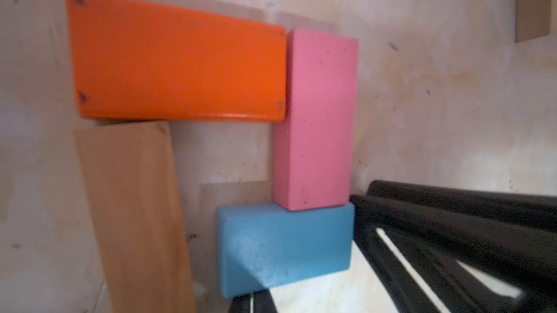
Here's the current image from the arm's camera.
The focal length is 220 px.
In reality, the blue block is 2.8 cm wide.
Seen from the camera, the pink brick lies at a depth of 8.3 cm.
